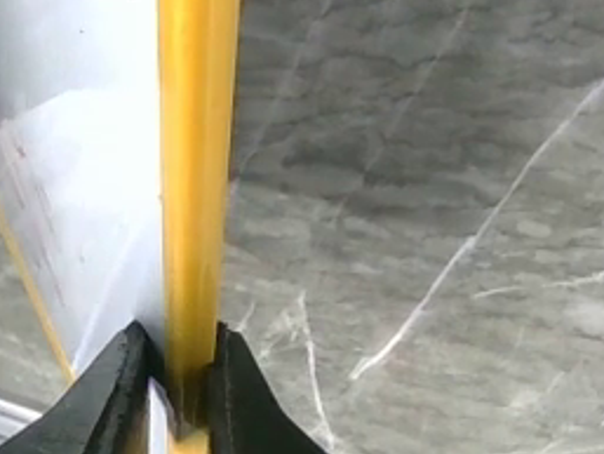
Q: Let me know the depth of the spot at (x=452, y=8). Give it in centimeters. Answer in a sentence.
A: Its depth is about 24.9 cm.
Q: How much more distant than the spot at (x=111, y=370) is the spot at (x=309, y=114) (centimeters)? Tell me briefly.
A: Looks like 17.2 cm.
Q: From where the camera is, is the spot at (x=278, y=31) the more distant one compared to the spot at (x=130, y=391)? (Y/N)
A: Y
